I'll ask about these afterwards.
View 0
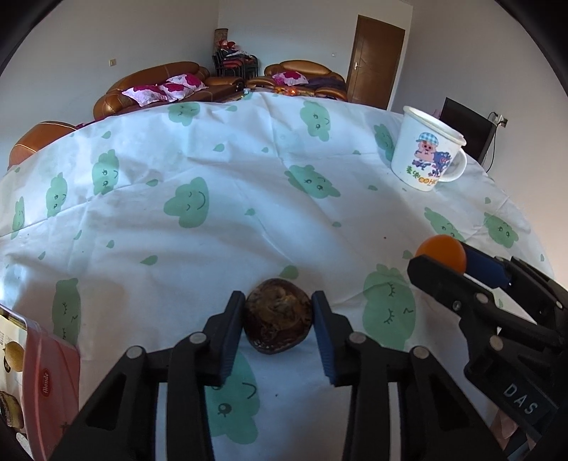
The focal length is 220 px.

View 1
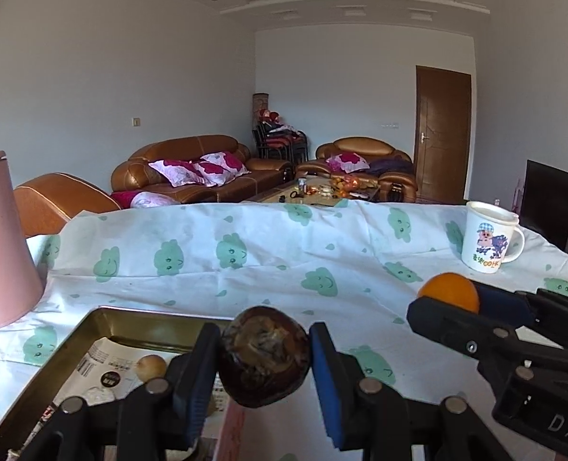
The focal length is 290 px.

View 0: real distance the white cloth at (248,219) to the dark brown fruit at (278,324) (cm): 9.7
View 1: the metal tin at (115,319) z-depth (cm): 22.7
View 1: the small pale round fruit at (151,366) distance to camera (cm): 19.0
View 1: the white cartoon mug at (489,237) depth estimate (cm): 37.0
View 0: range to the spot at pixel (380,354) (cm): 6.5
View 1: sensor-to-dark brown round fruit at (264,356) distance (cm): 9.7
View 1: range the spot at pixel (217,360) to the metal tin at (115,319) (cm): 18.5
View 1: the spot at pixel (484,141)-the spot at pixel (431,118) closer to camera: spot at pixel (484,141)
